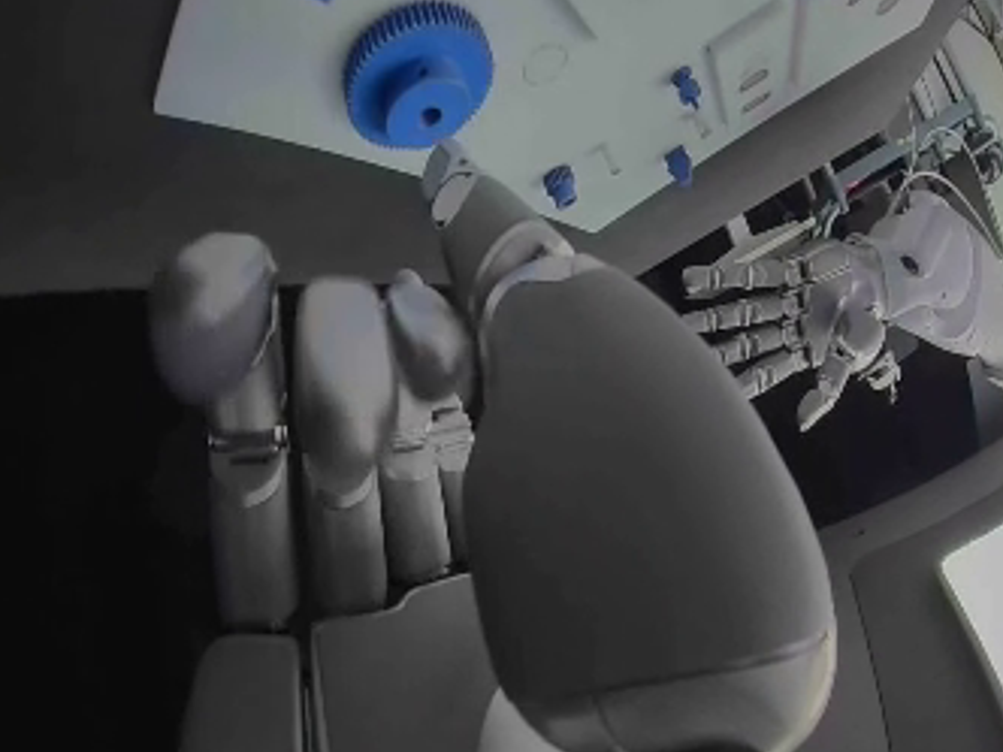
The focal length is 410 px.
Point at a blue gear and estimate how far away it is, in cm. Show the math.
Position in the image: (421, 73)
Endpoints: (418, 4), (418, 146)
Size in pixels = 146 − 4 = 142 px
Real size ≈ 4.5 cm
Depth = focal length × real size / size in pixels = 410 × 4.5 / 142 = 13.0 cm
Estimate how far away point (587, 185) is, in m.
0.315
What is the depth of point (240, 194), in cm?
16.6
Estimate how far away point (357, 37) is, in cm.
12.3
